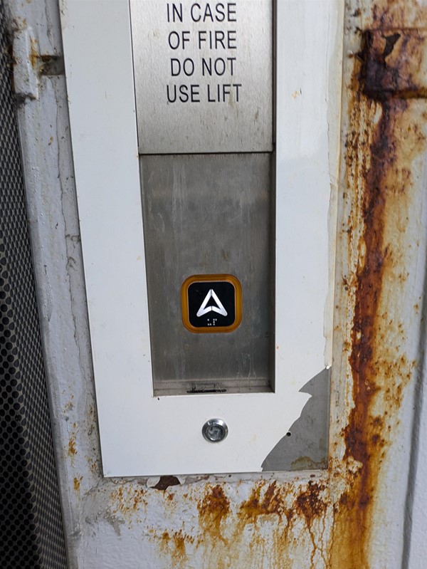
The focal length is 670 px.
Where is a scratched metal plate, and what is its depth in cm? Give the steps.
Pixel: (208, 252)
Opposite edges: (204, 156), (211, 389)
Size in pixels = √((211 - 204)² + (389 - 156)²) = 233 px
True size ≈ 17.7 cm
Depth = focal length × true size / size in pixels = 670 × 17.7 / 233 = 50.9 cm
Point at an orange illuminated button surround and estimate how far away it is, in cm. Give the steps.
Pixel: (211, 303)
Opposite edges: (181, 305), (241, 302)
Size in pixels = √((241 - 181)² + (305 - 302)²) = 60 px
True size ≈ 4.7 cm
Depth = focal length × true size / size in pixels = 670 × 4.7 / 60 = 52.5 cm
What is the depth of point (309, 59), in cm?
47.2
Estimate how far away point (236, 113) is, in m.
0.484
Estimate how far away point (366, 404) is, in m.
0.537
